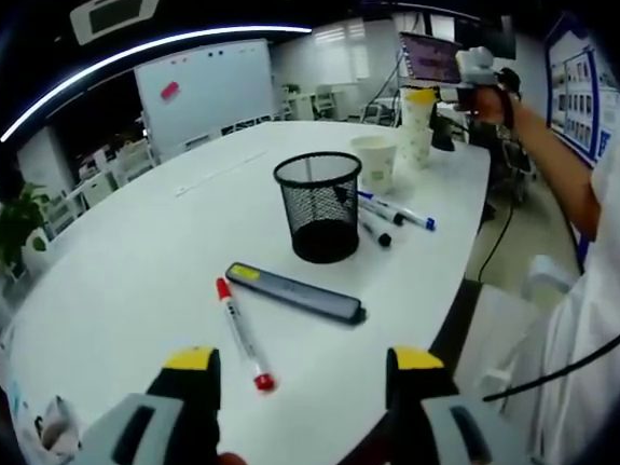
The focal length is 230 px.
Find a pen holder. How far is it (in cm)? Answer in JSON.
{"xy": [317, 182], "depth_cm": 18.6}
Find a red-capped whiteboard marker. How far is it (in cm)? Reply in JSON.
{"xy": [264, 382], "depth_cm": 14.5}
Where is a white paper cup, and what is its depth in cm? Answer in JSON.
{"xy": [374, 151], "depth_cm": 29.6}
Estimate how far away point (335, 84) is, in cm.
425.1
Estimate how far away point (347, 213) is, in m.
0.217
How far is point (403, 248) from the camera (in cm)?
24.6
